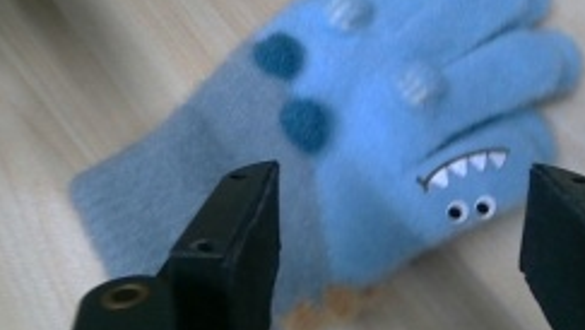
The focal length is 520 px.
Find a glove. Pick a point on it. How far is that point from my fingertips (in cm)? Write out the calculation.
Where the fingertips would meet: at (391, 201), depth ~ 11.2 cm
Glove: at (405, 112), depth ~ 14.3 cm
Forward = object depth - fingertip depth = 14.3 - 11.2 = 3.1 cm
Right of the fingertips ~ 0.6 cm
Down from the fingertips ~ -2.2 cm
Straight-line distance = sqrt(forward**2 + right**2 + down**2) = sqrt(3.1**2 + 0.6**2 + (-2.2)**2) = 3.8 cm
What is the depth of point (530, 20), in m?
0.15
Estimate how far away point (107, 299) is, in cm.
6.5
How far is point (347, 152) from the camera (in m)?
0.14
